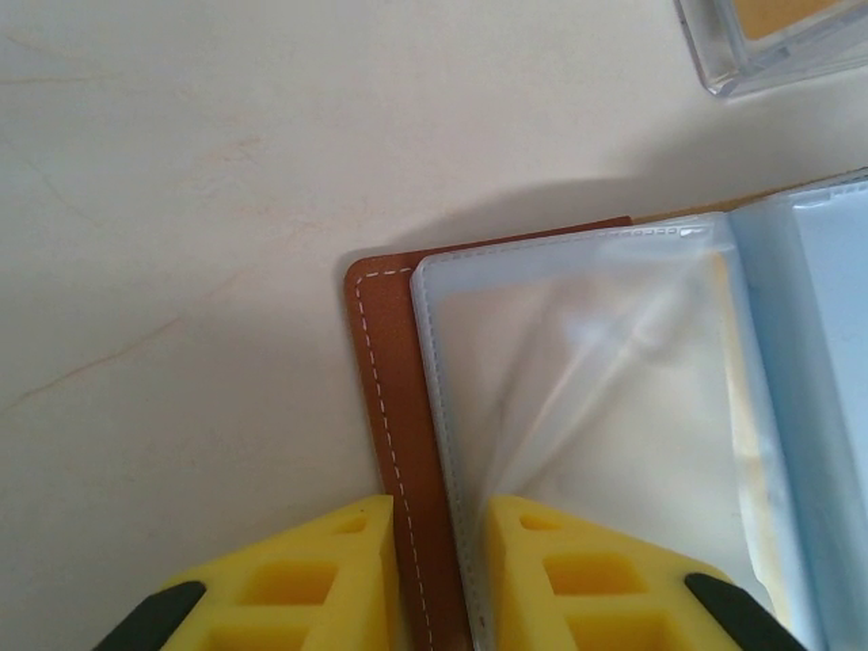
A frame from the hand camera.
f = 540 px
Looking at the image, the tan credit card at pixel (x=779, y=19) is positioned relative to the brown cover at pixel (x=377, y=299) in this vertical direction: up.
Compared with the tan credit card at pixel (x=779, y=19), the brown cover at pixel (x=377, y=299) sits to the left in the photo.
